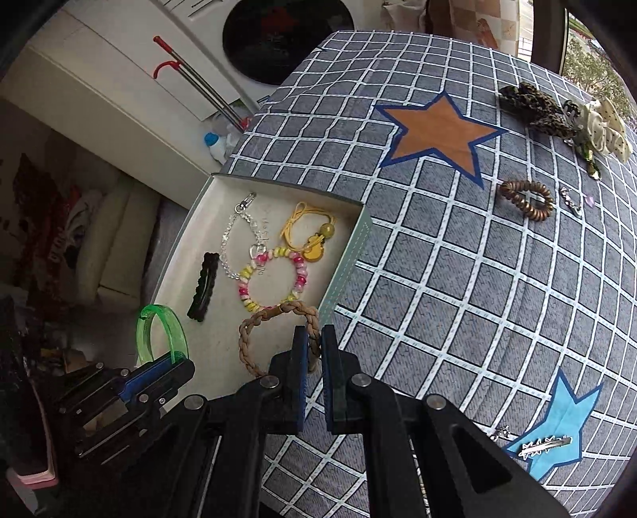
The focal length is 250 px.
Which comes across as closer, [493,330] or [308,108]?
[493,330]

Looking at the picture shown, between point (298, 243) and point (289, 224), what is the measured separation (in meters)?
0.021

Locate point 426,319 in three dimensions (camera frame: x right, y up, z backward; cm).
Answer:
(9.3, -3.8, -18.0)

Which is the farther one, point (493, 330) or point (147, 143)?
point (147, 143)

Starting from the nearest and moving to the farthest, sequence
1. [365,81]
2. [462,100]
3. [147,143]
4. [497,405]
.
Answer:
[497,405]
[462,100]
[365,81]
[147,143]

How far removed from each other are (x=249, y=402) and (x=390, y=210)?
0.201m

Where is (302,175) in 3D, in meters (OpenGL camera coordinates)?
(-0.010, 0.109, -0.264)

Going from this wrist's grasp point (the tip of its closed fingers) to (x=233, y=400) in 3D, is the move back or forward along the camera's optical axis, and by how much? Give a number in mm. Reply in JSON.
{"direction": "back", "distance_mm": 68}

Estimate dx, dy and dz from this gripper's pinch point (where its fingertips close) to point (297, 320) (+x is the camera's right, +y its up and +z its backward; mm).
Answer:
(-15, -8, -92)

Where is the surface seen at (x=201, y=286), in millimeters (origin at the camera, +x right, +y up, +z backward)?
(-130, -17, -269)

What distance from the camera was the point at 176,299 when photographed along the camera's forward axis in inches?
11.58

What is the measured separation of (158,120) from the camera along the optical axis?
0.672 metres

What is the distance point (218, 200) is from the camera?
304 mm

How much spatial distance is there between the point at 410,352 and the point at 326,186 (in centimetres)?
18.0

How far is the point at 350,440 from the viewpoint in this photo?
6.89 inches

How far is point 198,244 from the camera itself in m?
0.301

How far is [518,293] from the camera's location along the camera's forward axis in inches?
5.97

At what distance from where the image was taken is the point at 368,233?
21.3cm

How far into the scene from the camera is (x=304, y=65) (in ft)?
1.087

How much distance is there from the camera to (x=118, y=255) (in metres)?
0.900

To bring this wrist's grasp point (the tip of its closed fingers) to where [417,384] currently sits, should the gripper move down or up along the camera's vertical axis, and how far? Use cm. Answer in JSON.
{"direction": "down", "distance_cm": 5.4}

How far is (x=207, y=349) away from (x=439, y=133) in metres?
0.357

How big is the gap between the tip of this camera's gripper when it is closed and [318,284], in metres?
0.094

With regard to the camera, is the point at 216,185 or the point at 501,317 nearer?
the point at 501,317

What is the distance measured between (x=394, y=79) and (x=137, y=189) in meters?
1.288

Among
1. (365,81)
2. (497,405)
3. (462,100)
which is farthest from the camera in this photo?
(365,81)

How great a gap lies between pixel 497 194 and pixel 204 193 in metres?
0.336
